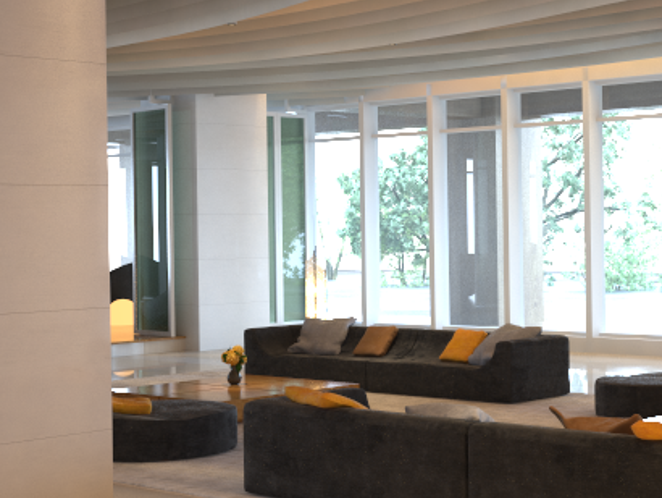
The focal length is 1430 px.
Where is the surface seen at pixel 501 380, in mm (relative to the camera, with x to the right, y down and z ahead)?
(1552, 1204, 13017)

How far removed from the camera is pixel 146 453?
10.4 metres

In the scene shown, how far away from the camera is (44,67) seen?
7.35 meters

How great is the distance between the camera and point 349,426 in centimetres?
827

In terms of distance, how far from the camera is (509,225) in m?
19.1

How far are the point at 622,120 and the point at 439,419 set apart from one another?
10.9m

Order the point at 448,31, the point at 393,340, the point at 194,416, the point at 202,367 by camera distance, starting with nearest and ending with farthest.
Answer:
the point at 194,416, the point at 448,31, the point at 393,340, the point at 202,367

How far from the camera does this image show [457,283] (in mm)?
20134

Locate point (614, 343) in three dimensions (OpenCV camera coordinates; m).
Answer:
(3.58, 1.20, 17.89)

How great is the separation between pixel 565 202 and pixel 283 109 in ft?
18.2

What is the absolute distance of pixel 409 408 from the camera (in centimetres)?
825

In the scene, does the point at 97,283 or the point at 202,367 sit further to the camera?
the point at 202,367

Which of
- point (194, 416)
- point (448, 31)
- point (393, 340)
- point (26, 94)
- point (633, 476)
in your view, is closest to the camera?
point (633, 476)

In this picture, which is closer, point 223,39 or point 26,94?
point 26,94

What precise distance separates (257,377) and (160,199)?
6.81 meters

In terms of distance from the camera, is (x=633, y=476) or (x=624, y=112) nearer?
(x=633, y=476)

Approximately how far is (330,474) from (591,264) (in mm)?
10354

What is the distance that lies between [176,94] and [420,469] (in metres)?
12.8

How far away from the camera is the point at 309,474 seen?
8522mm

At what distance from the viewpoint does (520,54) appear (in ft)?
52.5

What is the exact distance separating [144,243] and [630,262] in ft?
22.8

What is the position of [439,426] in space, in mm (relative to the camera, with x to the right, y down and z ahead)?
(592, 959, 7774)

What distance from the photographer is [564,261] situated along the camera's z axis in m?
18.7
